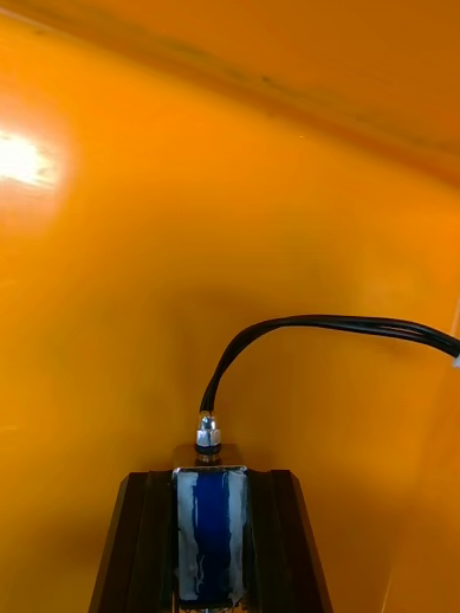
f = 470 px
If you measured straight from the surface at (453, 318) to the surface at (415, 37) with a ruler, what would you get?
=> My estimate is 83 millimeters.
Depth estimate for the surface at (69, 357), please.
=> I'd estimate 104 millimeters.
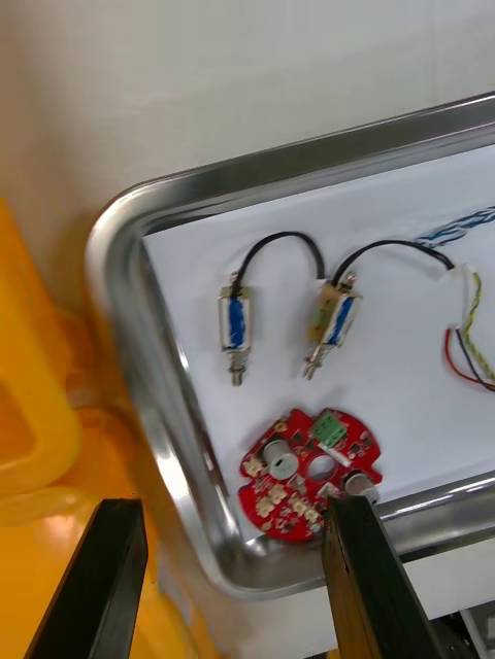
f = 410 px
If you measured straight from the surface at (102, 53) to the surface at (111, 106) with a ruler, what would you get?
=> My estimate is 19 millimeters.
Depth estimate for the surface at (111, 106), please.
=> I'd estimate 168 millimeters.
